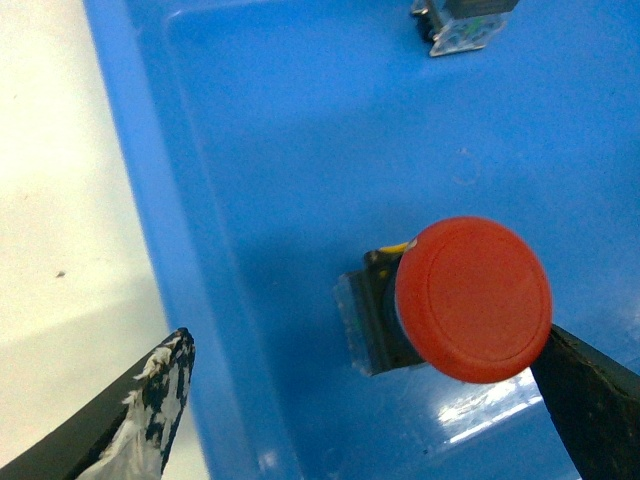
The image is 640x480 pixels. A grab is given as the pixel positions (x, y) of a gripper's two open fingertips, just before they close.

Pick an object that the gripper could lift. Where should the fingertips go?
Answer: [[394, 213], [460, 416]]

